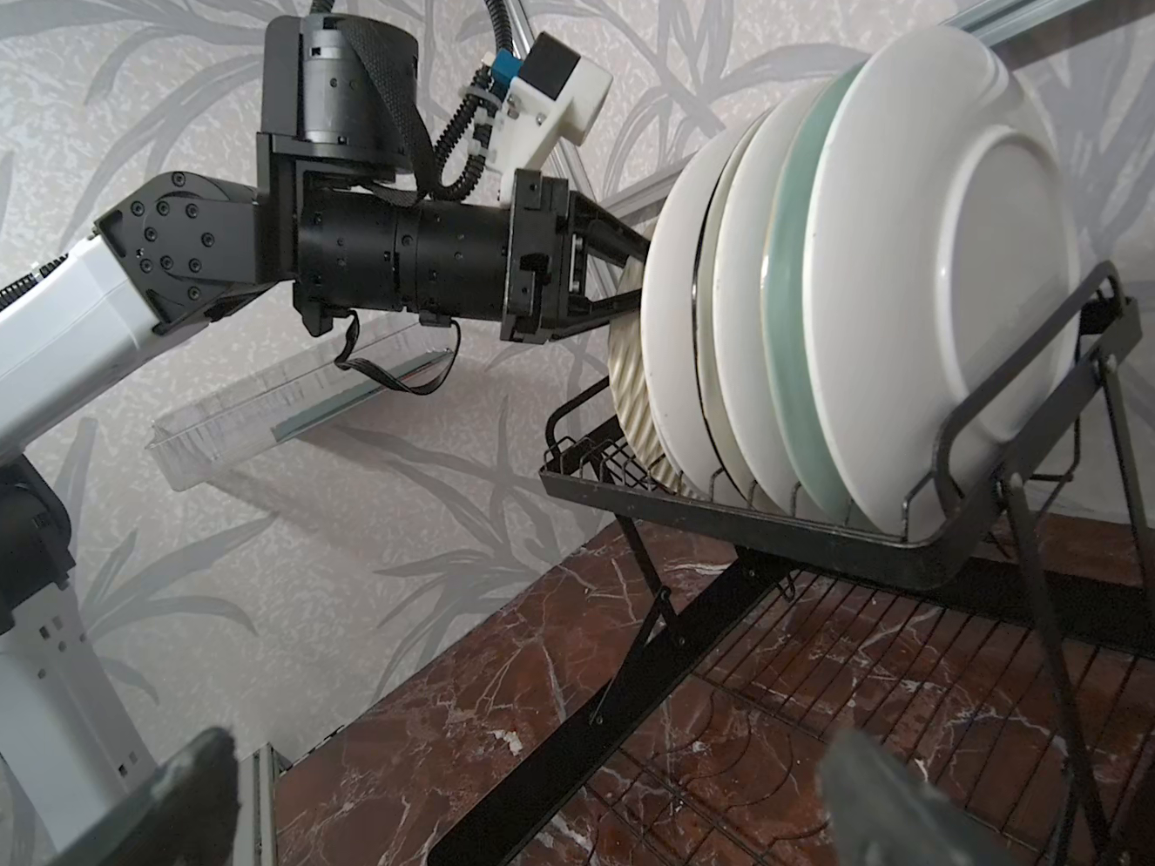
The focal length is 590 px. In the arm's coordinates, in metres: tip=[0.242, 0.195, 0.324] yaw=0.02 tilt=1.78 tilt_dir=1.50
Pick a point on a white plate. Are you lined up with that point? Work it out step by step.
White plate: pixel (942, 249)
Where the gripper would land if lowered vertically: below the image
Offset right in the image ≈ 0.162 m
Offset up in the image ≈ 0.131 m
Image right, in the arm's axes = (cos(yaw), sin(yaw)) = (cos(0.02), sin(0.02)) = (1.000, 0.020)
Image up, in the arm's axes = (-sin(yaw), cos(yaw)) = (-0.020, 1.000)
Move = offset right × image right + offset up × image up = 0.162 × (1.000, 0.020) + 0.131 × (-0.020, 1.000) = (0.159, 0.134) m
New position = tip + move = (0.242, 0.195) + (0.159, 0.134) = (0.401, 0.329) m
Length of the move = √(0.159² + 0.134²) = 0.208 m
Lined up (within 0.02 m)? 0.208 ≥ 0.02, so no
